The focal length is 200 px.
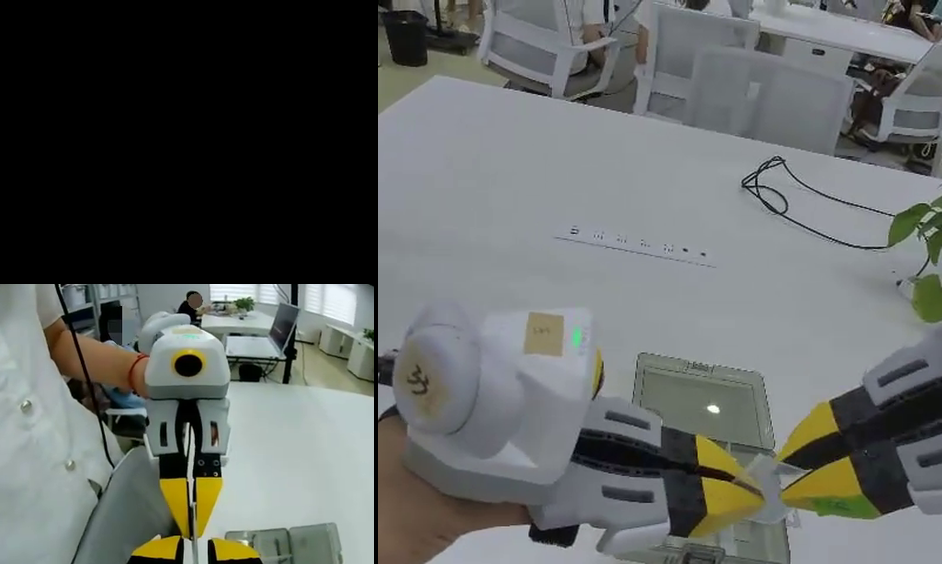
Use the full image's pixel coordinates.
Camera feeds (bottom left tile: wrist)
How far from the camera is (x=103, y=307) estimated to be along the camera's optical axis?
5.502 ft

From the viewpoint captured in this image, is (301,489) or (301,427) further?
(301,427)

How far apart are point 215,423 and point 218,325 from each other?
6.799ft

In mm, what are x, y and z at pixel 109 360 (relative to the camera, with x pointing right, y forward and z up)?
(-115, 265, 98)

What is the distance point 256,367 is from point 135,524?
2345mm

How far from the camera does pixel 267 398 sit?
682mm

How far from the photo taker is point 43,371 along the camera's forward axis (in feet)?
0.612

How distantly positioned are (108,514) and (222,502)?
9.28 inches

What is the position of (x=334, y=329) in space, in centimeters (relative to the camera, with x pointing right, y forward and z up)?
(324.9, 309.2, 232.9)

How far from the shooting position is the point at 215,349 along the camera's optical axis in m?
0.148

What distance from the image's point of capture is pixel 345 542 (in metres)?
0.248

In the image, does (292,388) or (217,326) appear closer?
(292,388)

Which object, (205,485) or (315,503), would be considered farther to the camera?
(315,503)

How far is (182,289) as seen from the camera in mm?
3555

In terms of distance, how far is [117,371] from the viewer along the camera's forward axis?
0.266m

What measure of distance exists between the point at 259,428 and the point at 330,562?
416 millimetres

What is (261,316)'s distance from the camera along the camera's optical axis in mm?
2700

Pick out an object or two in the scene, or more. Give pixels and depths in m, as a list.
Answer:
- box (298, 554): 0.242 m
